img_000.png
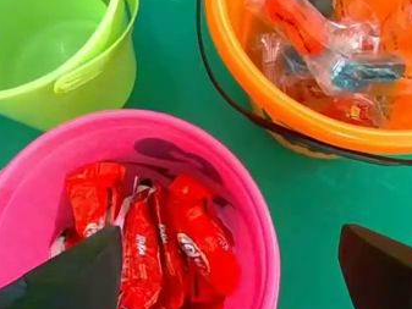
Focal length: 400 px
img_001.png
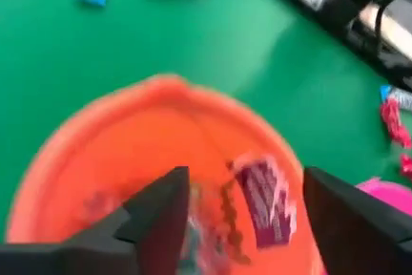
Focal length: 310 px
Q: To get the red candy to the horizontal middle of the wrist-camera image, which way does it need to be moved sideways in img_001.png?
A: left
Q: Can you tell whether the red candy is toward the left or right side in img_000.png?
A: left
